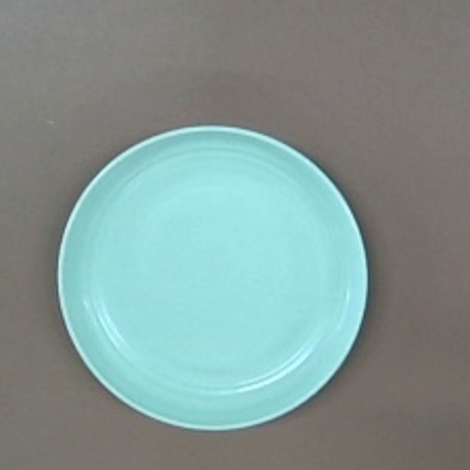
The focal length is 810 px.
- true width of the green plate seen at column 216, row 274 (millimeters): 200
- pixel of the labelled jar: not in view
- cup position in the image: cup not found
